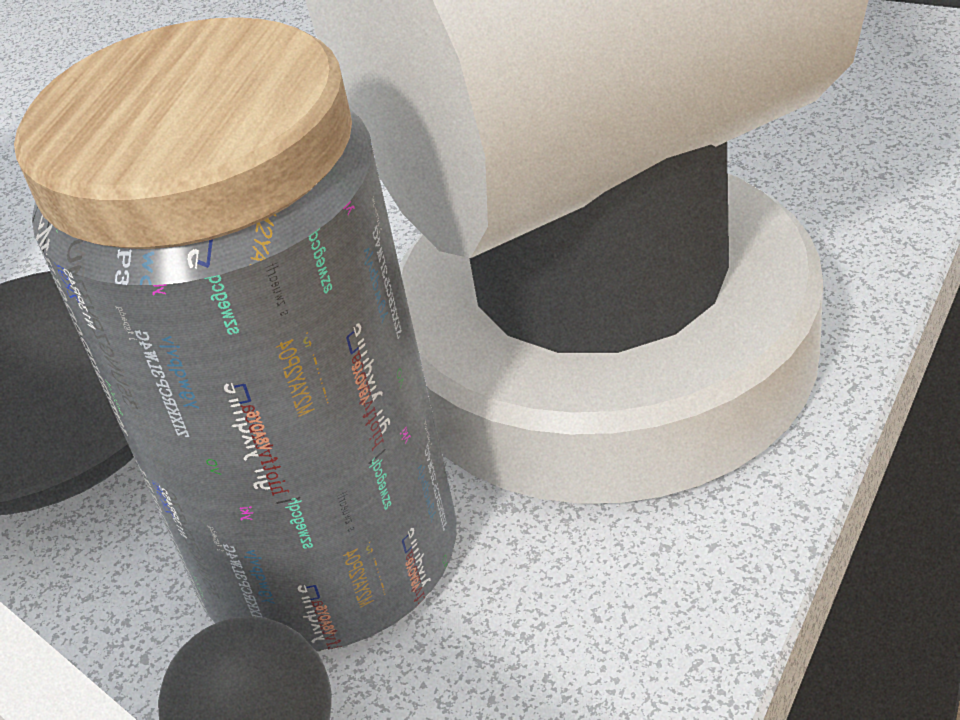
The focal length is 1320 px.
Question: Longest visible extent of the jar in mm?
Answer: about 155 mm

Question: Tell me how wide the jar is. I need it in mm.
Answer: about 70 mm

